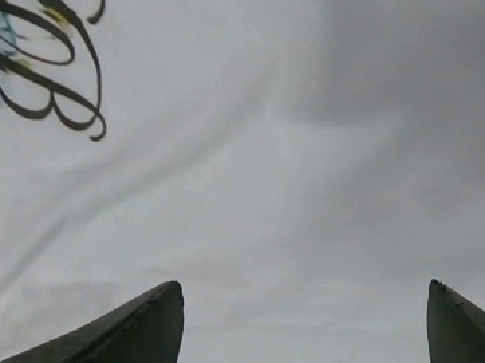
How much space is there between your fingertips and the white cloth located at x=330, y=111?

Estimated at 7.9 cm.

